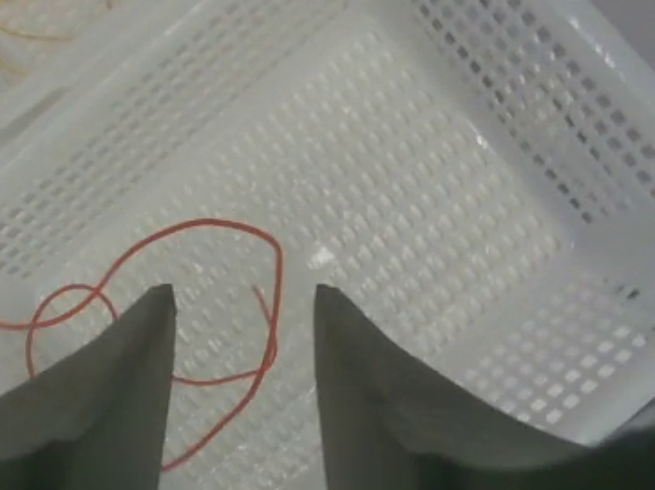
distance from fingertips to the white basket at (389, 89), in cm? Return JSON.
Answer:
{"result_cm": 29.2}
